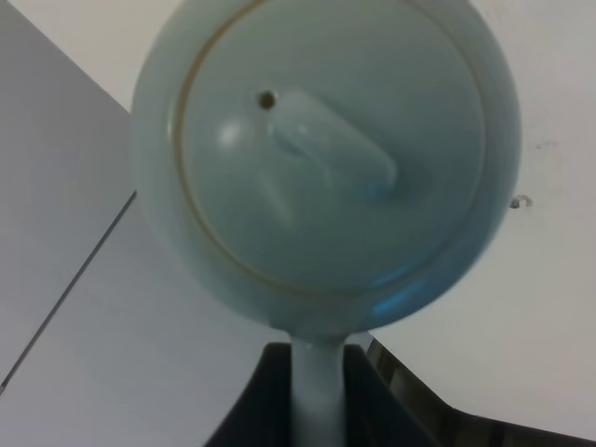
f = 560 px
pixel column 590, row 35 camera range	8 inches
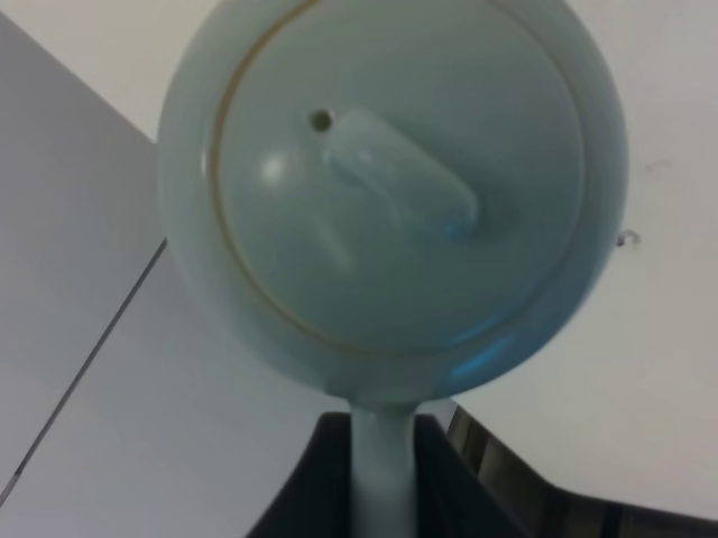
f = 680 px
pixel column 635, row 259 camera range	11 inches
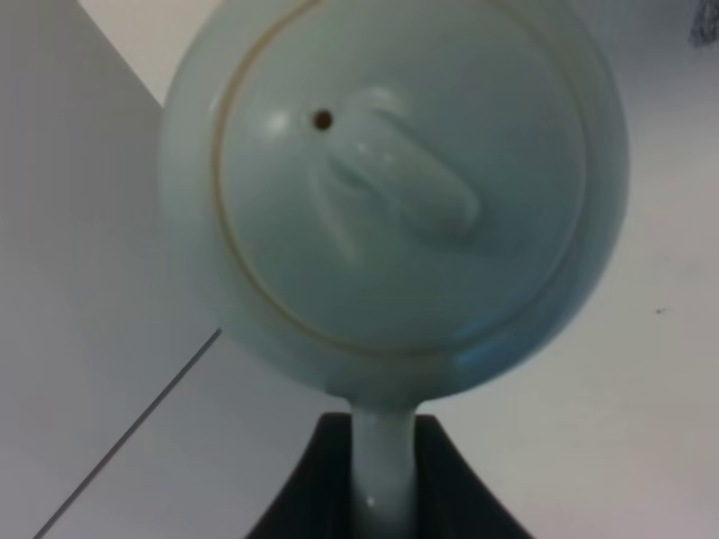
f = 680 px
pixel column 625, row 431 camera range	10 inches
